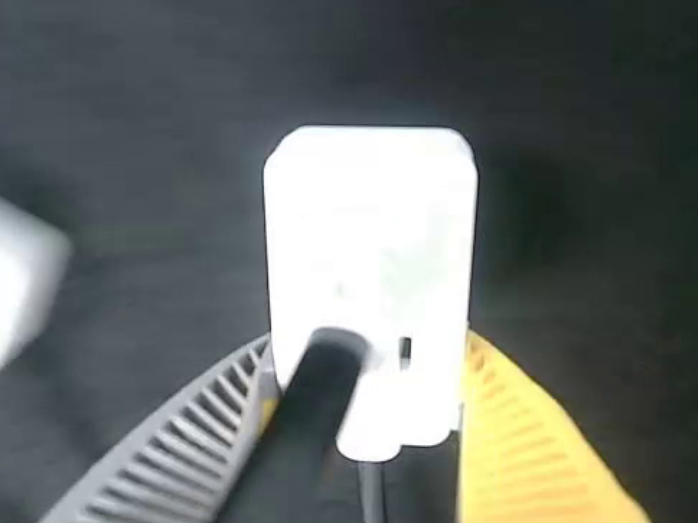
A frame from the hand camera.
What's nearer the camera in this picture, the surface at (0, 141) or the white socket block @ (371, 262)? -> Between the surface at (0, 141) and the white socket block @ (371, 262), the one closer to the camera is the white socket block @ (371, 262).
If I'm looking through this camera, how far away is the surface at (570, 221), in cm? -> The range from the camera to the surface at (570, 221) is 13.5 centimetres.
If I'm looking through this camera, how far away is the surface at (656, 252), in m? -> The surface at (656, 252) sits 0.138 metres from the camera.
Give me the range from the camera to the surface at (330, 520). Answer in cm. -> The distance from the camera to the surface at (330, 520) is 16.4 centimetres.
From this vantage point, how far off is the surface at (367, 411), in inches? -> Measured from the camera, the surface at (367, 411) is 4.5 inches away.
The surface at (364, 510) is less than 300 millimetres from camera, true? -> yes
